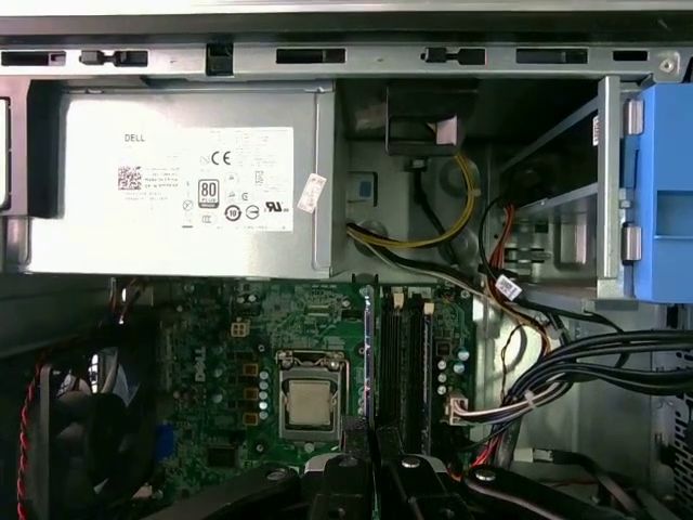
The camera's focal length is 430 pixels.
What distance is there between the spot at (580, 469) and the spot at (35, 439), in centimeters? roughly 33.5 centimeters
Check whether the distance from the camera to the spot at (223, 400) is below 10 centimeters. no
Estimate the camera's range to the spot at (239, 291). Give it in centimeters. roughly 32.0 centimeters
